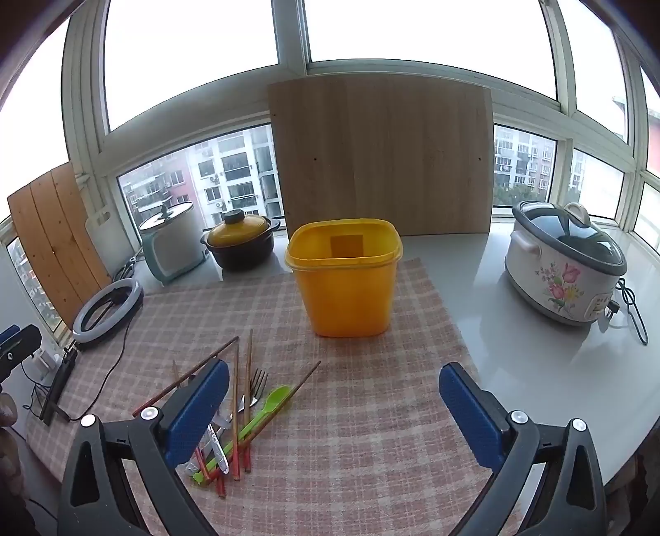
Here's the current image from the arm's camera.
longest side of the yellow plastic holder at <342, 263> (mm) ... 173
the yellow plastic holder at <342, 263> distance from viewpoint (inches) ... 11
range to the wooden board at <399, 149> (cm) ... 51
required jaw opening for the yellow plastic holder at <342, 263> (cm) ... 12
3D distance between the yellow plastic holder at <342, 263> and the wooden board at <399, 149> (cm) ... 40
